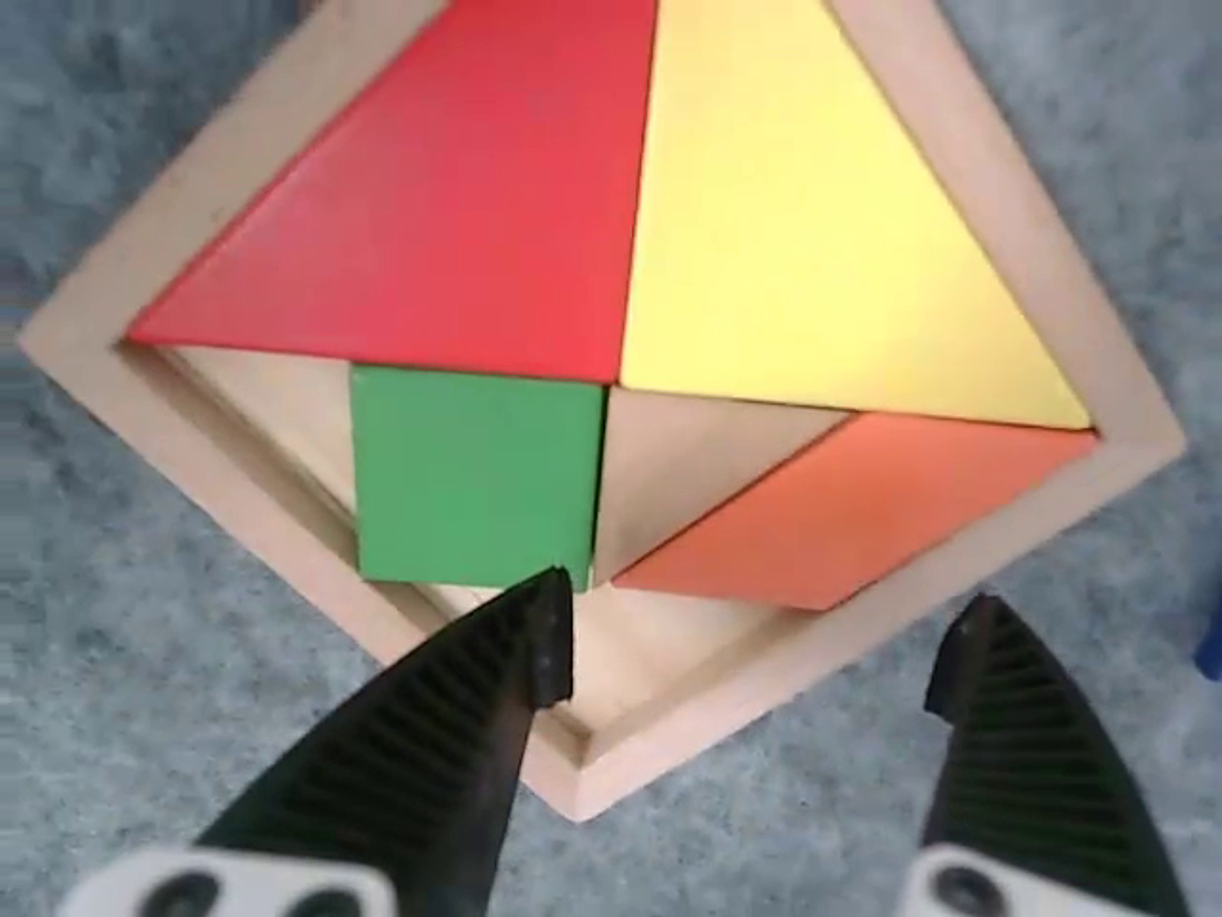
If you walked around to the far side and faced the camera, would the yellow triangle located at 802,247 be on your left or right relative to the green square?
left

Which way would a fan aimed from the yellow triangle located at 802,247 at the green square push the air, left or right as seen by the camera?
left

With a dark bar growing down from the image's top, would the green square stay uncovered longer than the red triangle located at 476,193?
yes

